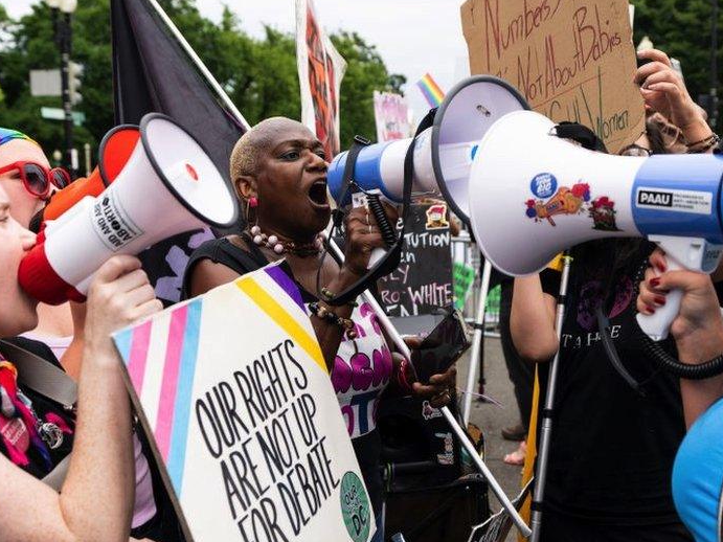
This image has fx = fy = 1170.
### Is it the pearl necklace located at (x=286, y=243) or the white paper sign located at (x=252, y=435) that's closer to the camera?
It's the white paper sign.

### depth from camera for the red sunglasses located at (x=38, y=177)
Its depth is about 246.4 centimetres.

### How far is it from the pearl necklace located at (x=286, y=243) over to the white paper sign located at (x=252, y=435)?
Close to 70.4 centimetres.

